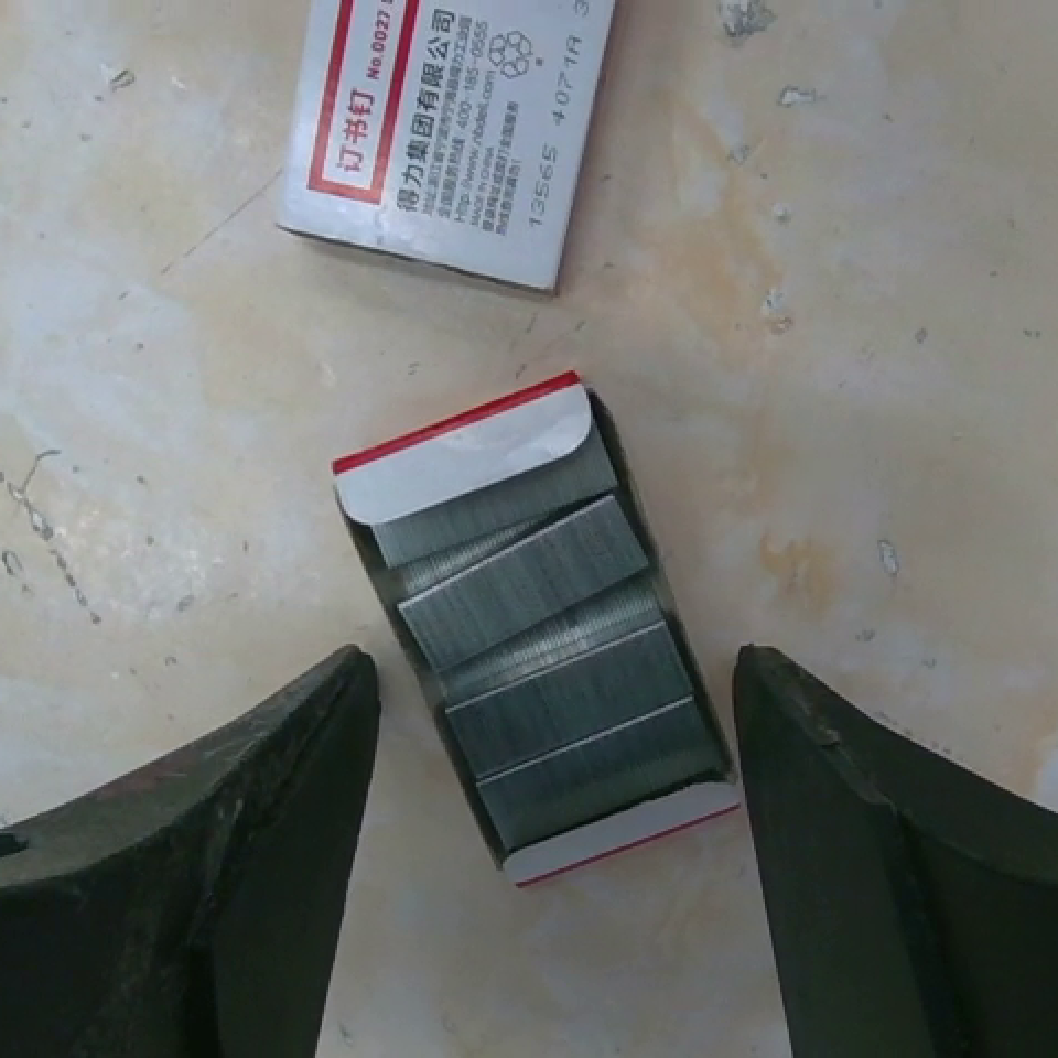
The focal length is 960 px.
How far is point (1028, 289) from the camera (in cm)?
14.6
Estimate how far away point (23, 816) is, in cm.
15.3
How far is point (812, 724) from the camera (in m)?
0.108
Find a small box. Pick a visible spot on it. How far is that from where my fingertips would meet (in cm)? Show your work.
Where the fingertips would meet: pixel (559, 667), depth ~ 14.9 cm
Small box: pixel (444, 82), depth ~ 12.6 cm
Ahead = object depth - fingertip depth = 12.6 - 14.9 = -2.3 cm
Right of the fingertips ~ -1.5 cm
Down from the fingertips ~ -8.0 cm
Total distance = sqrt(ahead**2 + right**2 + down**2) = sqrt((-2.3)**2 + (-1.5)**2 + (-8.0)**2) = 8.5 cm
